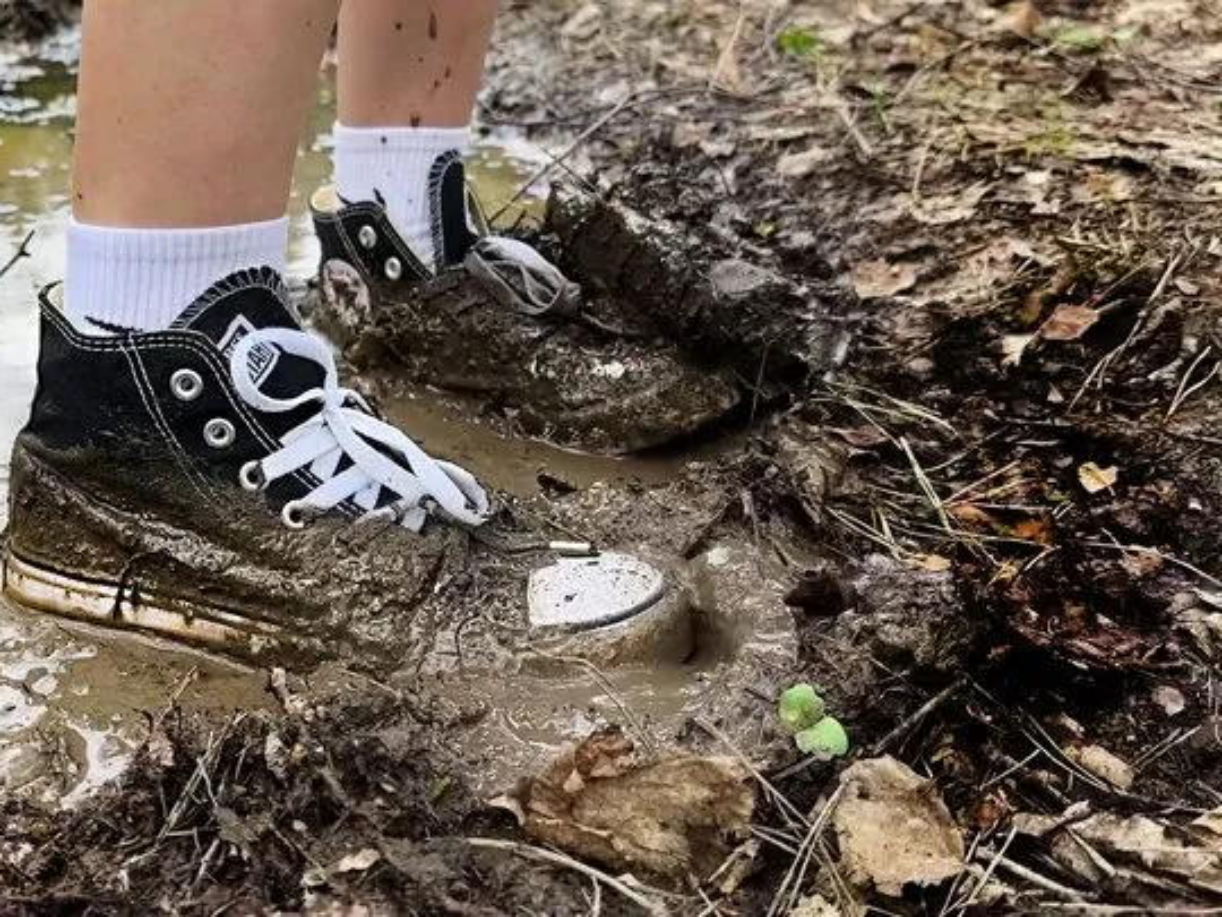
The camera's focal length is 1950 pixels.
the black high-top sneaker at (288, 508) to the spot at pixel (1157, 496) straight line: 14 inches.
the spot at pixel (485, 628) to the white shoelace at (351, 444) straight line: 3 inches.
the spot at pixel (401, 623) to the white sock at (157, 270) straight line: 6 inches.
depth to the white sock at (157, 270): 27 inches.
